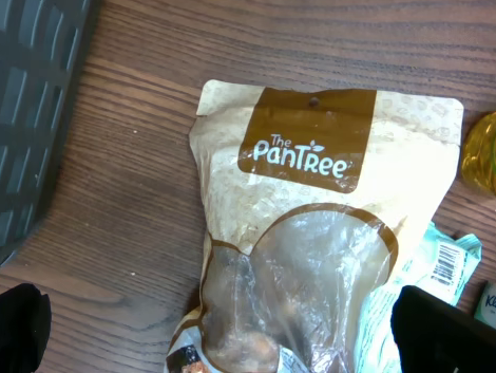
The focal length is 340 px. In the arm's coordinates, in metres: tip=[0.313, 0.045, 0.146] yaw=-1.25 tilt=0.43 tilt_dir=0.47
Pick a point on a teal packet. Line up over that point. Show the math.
Teal packet: pixel (438, 267)
Spot straight below the gripper: (220, 234)
Gap right in the picture ≈ 0.138 m
Gap up in the picture ≈ -0.022 m
Picture right, in the arm's axes = (cos(yaw), sin(yaw)) = (cos(-1.25), sin(-1.25)) = (0.315, -0.949)
Picture up, in the arm's axes = (-sin(yaw), cos(yaw)) = (0.949, 0.315)
Move = gap right * picture right + gap up * picture up = 0.138 * (0.315, -0.949) + (-0.022) * (0.949, 0.315) = (0.023, -0.138) m
Goal = tip + move = (0.313, 0.045) + (0.023, -0.138) = (0.336, -0.093) m
Length of the move = sqrt(0.023^2 + (-0.138)^2) = 0.140 m
Lined up before the move (within 0.02 m)? 0.140 >= 0.02, so no
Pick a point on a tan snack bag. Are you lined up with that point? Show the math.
Tan snack bag: pixel (326, 163)
Spot straight below the gripper: (220, 234)
Gap right in the picture ≈ 0.060 m
Gap up in the picture ≈ 0.043 m
Picture right, in the arm's axes = (cos(yaw), sin(yaw)) = (cos(-1.25), sin(-1.25)) = (0.315, -0.949)
Picture up, in the arm's axes = (-sin(yaw), cos(yaw)) = (0.949, 0.315)
Move = gap right * picture right + gap up * picture up = 0.060 * (0.315, -0.949) + 0.043 * (0.949, 0.315) = (0.060, -0.043) m
Goal = tip + move = (0.313, 0.045) + (0.060, -0.043) = (0.373, 0.002) m
Length of the move = sqrt(0.060^2 + (-0.043)^2) = 0.074 m
Lined up (within 0.02 m)? 0.074 >= 0.02, so no
